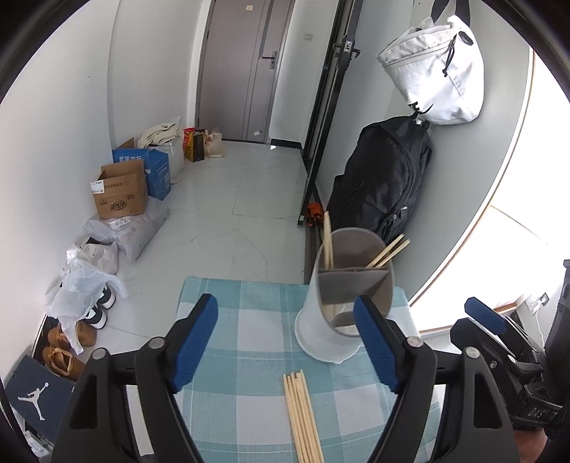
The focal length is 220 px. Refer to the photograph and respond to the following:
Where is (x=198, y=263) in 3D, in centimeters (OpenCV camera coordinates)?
(-38.7, 9.0, 93.1)

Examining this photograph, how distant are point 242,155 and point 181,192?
2.807 feet

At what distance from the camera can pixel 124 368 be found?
0.057 metres

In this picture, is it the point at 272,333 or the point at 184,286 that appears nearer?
the point at 272,333

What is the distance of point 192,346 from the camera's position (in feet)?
0.251

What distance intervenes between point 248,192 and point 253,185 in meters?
0.104

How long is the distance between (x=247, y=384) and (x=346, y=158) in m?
1.059

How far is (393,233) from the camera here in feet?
1.704

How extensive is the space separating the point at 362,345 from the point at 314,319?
15.0cm

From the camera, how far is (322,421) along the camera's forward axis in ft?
0.749

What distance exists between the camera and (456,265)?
410mm

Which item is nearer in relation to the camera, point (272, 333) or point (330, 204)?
point (272, 333)

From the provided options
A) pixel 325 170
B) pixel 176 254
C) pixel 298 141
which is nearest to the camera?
pixel 176 254

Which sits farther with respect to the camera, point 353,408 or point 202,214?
point 202,214

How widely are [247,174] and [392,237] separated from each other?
1.353 metres

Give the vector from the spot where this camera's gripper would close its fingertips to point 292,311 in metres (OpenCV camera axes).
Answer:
(0.014, 0.083, 0.236)

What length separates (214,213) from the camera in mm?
1207

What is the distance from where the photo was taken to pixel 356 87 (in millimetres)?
882

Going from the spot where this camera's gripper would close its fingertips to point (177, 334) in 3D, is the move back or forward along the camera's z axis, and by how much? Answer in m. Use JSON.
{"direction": "back", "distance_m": 0.055}

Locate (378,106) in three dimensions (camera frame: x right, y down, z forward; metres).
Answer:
(0.374, -0.548, 0.696)

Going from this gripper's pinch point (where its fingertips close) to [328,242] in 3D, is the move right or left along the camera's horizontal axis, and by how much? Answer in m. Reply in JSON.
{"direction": "right", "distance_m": 0.052}

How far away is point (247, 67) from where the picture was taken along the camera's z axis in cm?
169.8

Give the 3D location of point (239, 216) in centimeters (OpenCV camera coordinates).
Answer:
(-25.7, -15.6, 123.4)

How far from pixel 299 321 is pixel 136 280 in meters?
0.803

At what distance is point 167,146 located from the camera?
1.127 metres

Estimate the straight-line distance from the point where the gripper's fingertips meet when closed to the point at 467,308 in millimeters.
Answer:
186

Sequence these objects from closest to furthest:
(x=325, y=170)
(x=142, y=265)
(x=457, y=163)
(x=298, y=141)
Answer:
(x=457, y=163), (x=142, y=265), (x=325, y=170), (x=298, y=141)
